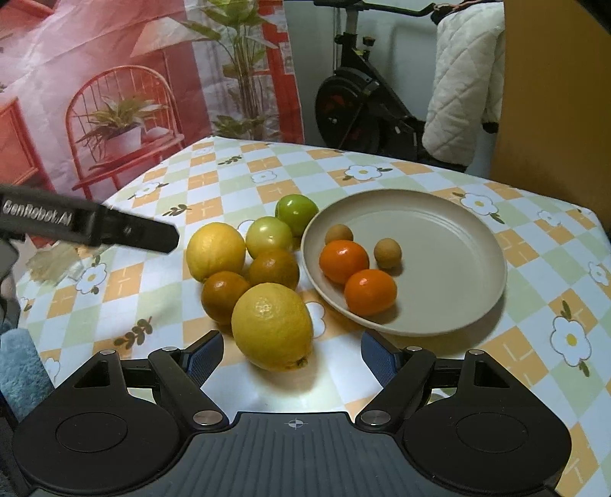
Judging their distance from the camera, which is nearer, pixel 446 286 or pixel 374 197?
pixel 446 286

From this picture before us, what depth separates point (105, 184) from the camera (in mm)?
860

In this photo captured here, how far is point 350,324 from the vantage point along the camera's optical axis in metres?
0.227

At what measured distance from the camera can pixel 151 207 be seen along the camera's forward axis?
1.401ft

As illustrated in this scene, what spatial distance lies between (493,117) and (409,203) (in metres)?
0.552

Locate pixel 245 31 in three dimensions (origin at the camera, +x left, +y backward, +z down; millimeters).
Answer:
(182, -787, -882)

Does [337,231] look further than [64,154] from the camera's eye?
No

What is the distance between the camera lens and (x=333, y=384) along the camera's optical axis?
0.192 metres

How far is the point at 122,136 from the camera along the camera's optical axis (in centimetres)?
80.4

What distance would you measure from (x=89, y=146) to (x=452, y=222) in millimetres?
1075

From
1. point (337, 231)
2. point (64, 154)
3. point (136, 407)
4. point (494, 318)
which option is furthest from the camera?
point (64, 154)

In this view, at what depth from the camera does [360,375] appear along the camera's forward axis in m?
0.193

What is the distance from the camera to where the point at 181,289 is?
280mm

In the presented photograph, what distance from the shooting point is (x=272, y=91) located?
99.0 centimetres

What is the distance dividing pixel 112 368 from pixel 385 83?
1256 millimetres

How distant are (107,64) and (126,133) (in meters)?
0.283

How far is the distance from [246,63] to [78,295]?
1.002 metres

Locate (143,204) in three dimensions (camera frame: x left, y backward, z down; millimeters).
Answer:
(263, -443, -111)

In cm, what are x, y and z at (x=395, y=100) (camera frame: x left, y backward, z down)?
(-40.0, -94.0, -66.0)

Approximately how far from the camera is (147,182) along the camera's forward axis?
513 millimetres

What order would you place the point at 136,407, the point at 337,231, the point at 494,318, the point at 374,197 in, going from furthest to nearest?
the point at 374,197, the point at 337,231, the point at 494,318, the point at 136,407

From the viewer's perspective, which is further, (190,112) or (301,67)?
(301,67)

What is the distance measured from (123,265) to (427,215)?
0.378 meters
